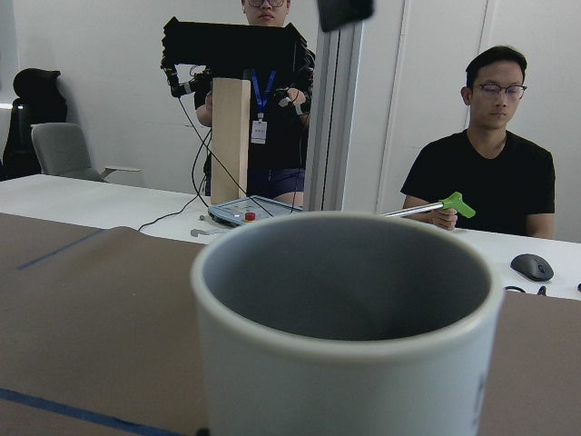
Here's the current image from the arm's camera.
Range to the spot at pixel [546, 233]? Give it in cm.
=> About 139.2 centimetres
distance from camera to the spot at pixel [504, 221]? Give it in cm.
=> About 144.0 centimetres
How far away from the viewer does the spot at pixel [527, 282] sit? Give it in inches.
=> About 37.2 inches
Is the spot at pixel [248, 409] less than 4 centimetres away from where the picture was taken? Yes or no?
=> No
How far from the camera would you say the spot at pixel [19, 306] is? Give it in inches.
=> About 19.3 inches
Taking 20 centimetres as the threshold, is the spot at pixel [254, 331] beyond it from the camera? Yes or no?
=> No
